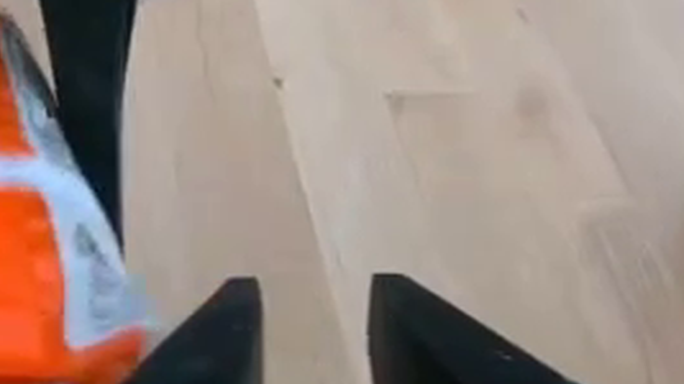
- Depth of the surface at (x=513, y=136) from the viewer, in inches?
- 14.1 inches
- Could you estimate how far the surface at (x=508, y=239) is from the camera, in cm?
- 32.5 centimeters
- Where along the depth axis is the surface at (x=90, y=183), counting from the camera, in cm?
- 16.1 centimeters
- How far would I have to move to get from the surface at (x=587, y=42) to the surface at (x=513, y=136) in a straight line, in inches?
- 3.3 inches
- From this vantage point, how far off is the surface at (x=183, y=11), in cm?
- 34.5 centimeters
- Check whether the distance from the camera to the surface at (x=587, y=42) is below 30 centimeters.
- no
